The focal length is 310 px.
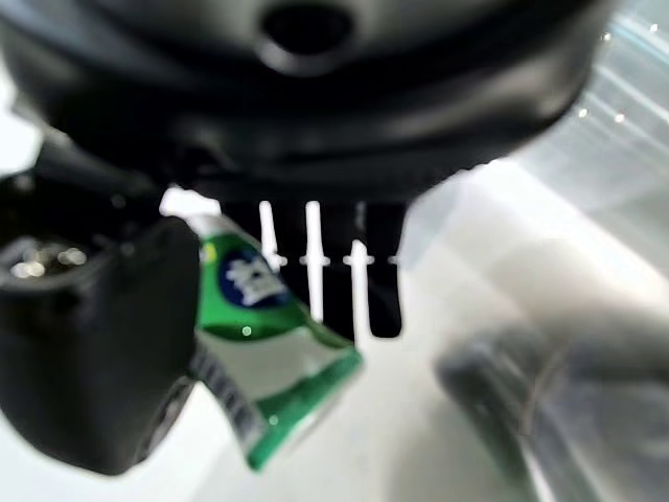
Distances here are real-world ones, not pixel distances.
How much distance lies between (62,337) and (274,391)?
0.06 metres

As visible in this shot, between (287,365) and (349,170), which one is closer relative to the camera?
(349,170)

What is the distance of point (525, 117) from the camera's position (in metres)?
0.05

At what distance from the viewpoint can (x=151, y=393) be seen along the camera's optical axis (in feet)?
0.23

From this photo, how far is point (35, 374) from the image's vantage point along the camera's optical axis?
53 mm

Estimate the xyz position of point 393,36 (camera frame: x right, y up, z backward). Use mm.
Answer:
(8, 30, -42)

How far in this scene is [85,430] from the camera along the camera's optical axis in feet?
0.20

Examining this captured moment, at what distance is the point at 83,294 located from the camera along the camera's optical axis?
0.05 meters

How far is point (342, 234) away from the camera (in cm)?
13.1

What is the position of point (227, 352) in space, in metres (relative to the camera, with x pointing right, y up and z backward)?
(-0.032, -0.028, -0.096)

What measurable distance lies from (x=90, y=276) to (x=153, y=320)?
1.8 cm

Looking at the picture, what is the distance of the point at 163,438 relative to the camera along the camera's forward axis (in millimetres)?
83

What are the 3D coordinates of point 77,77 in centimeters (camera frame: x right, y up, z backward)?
(-3.7, 2.6, -4.5)

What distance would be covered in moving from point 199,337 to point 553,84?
0.332ft

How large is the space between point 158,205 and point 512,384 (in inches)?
9.56

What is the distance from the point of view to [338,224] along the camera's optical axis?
125 mm

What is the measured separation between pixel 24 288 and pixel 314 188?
1.97 inches

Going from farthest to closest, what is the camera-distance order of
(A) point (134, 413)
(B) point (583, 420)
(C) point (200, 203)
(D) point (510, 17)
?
(C) point (200, 203)
(B) point (583, 420)
(A) point (134, 413)
(D) point (510, 17)

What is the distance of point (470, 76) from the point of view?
4.4 centimetres

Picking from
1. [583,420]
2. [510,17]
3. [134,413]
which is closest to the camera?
[510,17]

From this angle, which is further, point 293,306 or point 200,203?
point 200,203

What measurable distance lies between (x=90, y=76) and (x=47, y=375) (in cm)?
4.8
